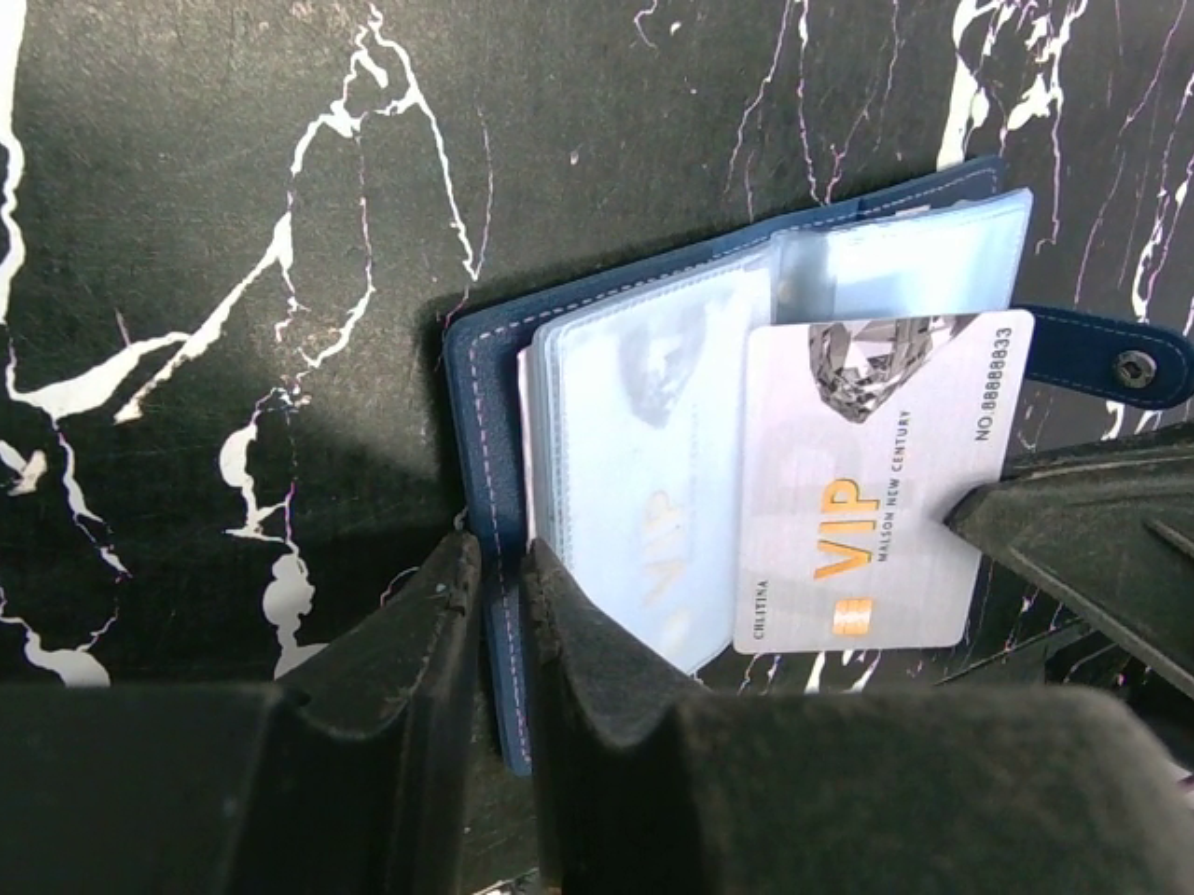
Between the pale credit card at <881, 396> and the wallet at <1079, 344>, which is at greater depth? Use a full sentence.
Answer:
Of the pale credit card at <881, 396> and the wallet at <1079, 344>, the one with the larger depth is the wallet.
In this image, is the pale credit card at <881, 396> narrower than 4 inches? Return a boolean.
Answer:
true
